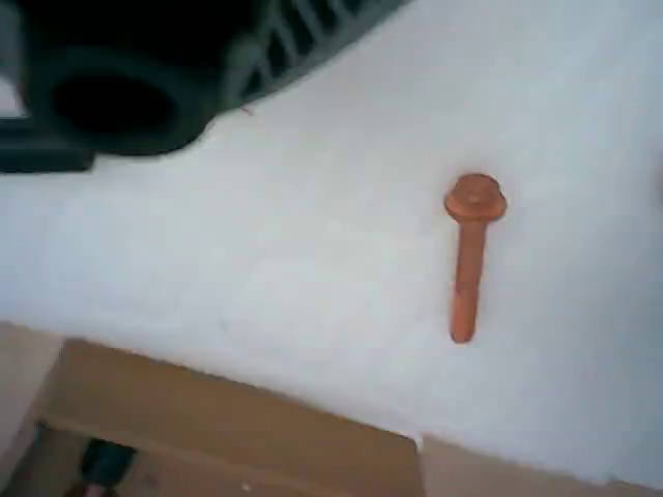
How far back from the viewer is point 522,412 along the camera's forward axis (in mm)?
262

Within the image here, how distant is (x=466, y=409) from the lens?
268 mm

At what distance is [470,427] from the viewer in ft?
0.864

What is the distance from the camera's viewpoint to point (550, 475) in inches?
9.71

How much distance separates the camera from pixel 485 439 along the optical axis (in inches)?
10.21

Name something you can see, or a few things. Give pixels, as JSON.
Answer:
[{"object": "loose bolt", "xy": [468, 254]}, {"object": "black sleeve", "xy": [112, 104]}]

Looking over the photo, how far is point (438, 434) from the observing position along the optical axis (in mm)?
262

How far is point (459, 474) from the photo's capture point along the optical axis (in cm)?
24.9
